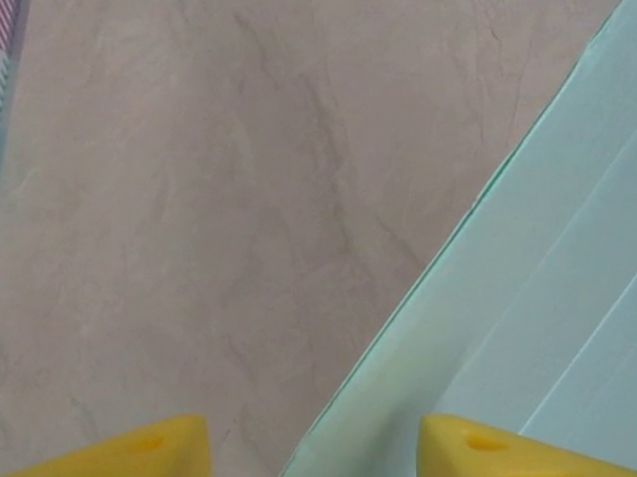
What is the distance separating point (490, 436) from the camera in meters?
0.081

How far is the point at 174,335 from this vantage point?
427mm

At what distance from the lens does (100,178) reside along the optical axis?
489 mm

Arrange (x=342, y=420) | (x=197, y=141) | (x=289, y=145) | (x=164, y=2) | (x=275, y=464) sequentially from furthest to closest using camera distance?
(x=164, y=2), (x=197, y=141), (x=289, y=145), (x=275, y=464), (x=342, y=420)

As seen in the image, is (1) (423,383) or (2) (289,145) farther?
(2) (289,145)

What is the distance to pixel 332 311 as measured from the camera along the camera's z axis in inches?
15.51

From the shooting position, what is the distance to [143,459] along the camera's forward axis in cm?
7.4

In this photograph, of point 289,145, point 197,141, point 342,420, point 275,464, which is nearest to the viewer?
point 342,420

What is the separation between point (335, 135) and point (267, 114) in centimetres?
6.4

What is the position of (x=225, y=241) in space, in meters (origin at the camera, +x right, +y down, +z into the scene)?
(-0.072, 0.002, 0.434)

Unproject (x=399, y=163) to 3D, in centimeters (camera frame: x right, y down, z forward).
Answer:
(5.9, -5.5, 40.7)

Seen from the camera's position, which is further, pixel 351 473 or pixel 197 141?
pixel 197 141

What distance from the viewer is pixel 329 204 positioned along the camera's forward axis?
0.416 meters

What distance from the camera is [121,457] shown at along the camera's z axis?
7.5 centimetres

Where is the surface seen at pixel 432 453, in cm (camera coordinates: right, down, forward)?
(1.7, 3.2, 8.4)

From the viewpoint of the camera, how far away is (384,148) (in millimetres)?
413

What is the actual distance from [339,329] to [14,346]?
28.8 cm

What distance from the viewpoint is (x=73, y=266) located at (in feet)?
1.553

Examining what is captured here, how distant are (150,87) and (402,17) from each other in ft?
0.750

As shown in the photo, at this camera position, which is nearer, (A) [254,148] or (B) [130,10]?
(A) [254,148]

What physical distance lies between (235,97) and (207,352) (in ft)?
0.688

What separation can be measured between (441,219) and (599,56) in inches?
11.66

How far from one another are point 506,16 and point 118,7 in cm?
36.1
